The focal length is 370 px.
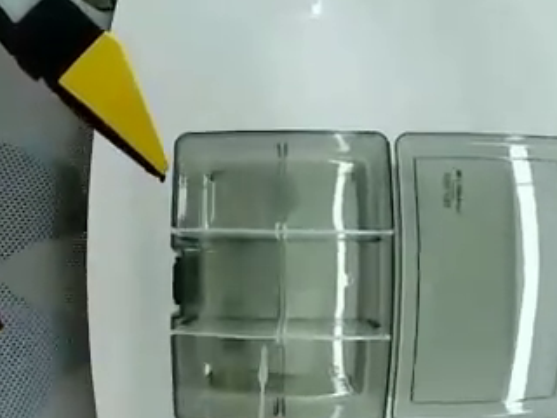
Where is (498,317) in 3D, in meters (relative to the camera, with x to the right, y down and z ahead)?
(0.125, 0.056, 0.172)

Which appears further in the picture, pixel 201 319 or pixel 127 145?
pixel 201 319

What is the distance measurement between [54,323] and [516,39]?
45.8 centimetres

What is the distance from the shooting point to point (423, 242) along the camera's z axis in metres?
0.192

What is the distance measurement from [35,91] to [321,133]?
21.0cm

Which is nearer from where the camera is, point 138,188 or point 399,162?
point 399,162

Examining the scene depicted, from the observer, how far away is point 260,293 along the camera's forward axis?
0.739 feet

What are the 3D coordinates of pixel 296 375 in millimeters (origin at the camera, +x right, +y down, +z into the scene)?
(13, 105, 217)

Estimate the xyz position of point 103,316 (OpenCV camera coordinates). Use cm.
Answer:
(-12.1, 7.2, 22.6)

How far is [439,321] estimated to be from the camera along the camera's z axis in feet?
0.596

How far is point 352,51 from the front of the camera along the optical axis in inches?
9.97

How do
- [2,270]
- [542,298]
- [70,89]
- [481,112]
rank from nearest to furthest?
1. [70,89]
2. [542,298]
3. [2,270]
4. [481,112]

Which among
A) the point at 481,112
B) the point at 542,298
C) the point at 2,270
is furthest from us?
the point at 481,112

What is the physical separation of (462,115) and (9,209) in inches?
13.11

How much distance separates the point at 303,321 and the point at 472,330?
0.104 metres

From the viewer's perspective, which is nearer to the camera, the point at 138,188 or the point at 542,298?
the point at 542,298

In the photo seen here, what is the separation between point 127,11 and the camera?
265 mm

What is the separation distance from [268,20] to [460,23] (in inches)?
6.38

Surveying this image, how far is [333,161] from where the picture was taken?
0.762 ft

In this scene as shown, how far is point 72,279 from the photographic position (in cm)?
24.7

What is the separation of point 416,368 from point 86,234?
0.830 ft

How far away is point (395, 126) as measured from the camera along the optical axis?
243mm

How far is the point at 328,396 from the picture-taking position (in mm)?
213
